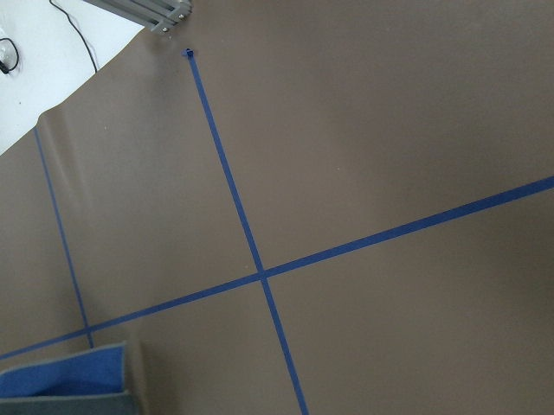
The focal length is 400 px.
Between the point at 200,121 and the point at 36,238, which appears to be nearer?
the point at 200,121

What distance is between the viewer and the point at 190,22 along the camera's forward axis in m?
0.557

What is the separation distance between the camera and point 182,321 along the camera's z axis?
23.60 inches

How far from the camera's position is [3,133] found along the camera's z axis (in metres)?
1.020

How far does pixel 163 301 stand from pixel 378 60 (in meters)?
0.457

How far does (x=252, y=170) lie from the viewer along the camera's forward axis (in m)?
0.520

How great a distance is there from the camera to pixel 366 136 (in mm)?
441

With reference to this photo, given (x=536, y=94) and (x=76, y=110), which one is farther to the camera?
(x=76, y=110)

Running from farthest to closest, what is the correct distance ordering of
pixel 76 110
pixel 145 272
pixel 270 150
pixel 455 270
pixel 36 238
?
pixel 36 238
pixel 76 110
pixel 145 272
pixel 270 150
pixel 455 270

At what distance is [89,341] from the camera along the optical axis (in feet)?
2.356

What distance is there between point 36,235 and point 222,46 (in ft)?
1.786

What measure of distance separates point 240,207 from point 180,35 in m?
0.261

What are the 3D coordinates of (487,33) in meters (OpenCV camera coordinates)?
(0.198, -0.163, 0.377)

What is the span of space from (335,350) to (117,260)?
1.296 feet

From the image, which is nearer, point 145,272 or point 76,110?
point 145,272

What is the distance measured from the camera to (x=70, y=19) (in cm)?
86.0

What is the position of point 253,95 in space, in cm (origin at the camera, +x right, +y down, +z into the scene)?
(-3.2, -14.2, 51.3)

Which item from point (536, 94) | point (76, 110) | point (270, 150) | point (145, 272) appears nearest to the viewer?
point (536, 94)

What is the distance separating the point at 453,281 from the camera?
1.327 ft

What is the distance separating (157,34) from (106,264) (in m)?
0.383

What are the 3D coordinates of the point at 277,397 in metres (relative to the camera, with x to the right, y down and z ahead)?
(-0.001, 0.249, 0.520)

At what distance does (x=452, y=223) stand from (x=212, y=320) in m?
0.347

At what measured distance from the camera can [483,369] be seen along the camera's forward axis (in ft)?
1.294
